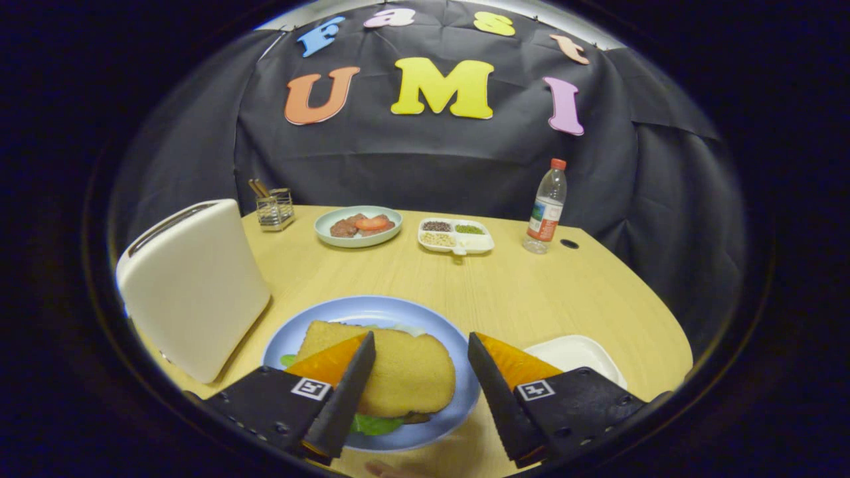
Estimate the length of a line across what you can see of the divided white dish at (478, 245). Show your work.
True size ≈ 16.4 cm
Edges: (417, 234), (492, 239)
Size in pixels = √((492 − 417)² + (239 − 234)²) = 75 px
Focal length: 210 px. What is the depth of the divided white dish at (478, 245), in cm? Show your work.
Depth = focal length × true size ÷ size in pixels = 210 × 16.4 ÷ 75 = 45.9 cm
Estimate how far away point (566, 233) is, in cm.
58.8
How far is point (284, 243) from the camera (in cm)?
39.4
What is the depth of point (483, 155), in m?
0.655
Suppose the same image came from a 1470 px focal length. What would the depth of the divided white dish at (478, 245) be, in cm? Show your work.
Depth = focal length × true size ÷ size in pixels = 1470 × 16.4 ÷ 75 = 321.4 cm
